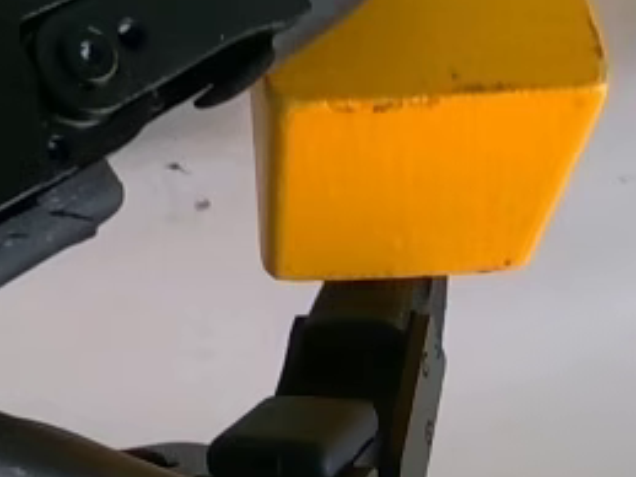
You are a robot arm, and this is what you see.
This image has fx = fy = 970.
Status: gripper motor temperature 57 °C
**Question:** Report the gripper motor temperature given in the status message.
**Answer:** 57 °C

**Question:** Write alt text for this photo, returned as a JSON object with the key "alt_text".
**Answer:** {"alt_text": "Close-up of a yellow-orange block between the black fingers of a gripper, above a pale surface."}

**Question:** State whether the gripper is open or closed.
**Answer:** Open, around a block

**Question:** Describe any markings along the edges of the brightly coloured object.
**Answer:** Small dark scuffs and chips

**Question:** Roughly how far is the yellow plastic cube located at (435, 77) from the surface at (445, 62) in the actual scene? In millimeters, please.
**Answer:** roughly 3 millimetres

